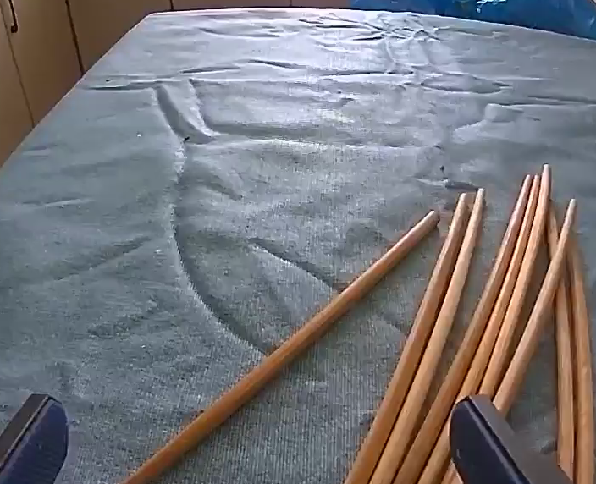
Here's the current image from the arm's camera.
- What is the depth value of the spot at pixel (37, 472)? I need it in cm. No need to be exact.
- About 9 cm.
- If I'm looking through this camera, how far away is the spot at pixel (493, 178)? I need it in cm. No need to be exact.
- About 32 cm.
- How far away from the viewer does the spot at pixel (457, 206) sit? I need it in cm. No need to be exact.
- About 29 cm.
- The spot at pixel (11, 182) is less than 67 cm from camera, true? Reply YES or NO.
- YES.
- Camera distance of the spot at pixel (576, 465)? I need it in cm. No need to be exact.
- About 17 cm.
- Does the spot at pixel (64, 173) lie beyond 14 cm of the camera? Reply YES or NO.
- YES.
